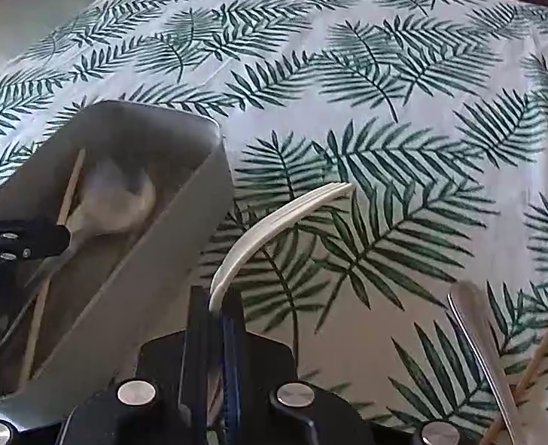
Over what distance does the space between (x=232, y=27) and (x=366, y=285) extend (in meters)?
0.352

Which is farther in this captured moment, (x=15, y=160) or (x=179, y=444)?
(x=15, y=160)

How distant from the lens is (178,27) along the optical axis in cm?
49.8

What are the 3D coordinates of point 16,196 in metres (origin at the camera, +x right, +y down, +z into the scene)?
(-0.165, -0.015, 0.266)

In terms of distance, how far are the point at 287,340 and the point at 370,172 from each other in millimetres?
133

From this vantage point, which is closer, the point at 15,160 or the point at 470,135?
the point at 470,135

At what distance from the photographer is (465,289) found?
0.242 metres

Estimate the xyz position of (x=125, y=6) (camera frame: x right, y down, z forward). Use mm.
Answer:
(-203, -302, 575)

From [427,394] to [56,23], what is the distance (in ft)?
2.131

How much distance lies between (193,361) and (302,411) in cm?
2.9

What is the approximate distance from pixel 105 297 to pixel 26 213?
122 millimetres

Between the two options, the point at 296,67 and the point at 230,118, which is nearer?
the point at 230,118

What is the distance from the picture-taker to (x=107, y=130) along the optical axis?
315 millimetres

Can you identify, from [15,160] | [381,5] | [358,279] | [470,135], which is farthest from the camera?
[381,5]

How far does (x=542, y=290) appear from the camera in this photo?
0.772 ft

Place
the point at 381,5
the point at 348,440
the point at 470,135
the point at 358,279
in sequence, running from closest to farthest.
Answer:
the point at 348,440, the point at 358,279, the point at 470,135, the point at 381,5

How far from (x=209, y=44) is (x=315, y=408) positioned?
446 millimetres

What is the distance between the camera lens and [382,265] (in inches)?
10.24

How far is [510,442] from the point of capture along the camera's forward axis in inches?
7.23

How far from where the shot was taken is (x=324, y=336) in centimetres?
23.5

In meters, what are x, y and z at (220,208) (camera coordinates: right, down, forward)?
(-0.033, -0.008, 0.286)

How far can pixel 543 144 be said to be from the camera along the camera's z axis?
1.017 feet

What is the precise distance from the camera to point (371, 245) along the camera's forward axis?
27.0cm
